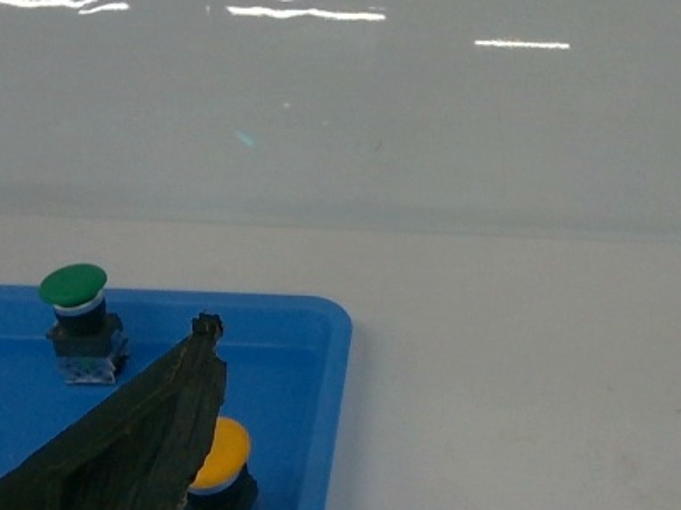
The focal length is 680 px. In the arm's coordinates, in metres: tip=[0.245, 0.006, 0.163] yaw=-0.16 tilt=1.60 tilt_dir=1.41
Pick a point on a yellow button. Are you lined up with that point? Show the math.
Yellow button: pixel (228, 454)
Going straight down, the gripper lands: below the picture
Offset right in the picture ≈ -0.105 m
Offset up in the picture ≈ 0.145 m
Picture right, in the arm's axes = (cos(yaw), sin(yaw)) = (cos(-0.16), sin(-0.16)) = (0.987, -0.159)
Picture up, in the arm's axes = (-sin(yaw), cos(yaw)) = (0.159, 0.987)
Move = offset right × picture right + offset up × picture up = -0.105 × (0.987, -0.159) + 0.145 × (0.159, 0.987) = (-0.081, 0.160) m
Goal = tip + move = (0.245, 0.006) + (-0.081, 0.160) = (0.164, 0.166) m
Distance to move = √((-0.081)² + 0.160²) = 0.179 m
Lined up (within 0.02 m)? 0.179 ≥ 0.02, so no
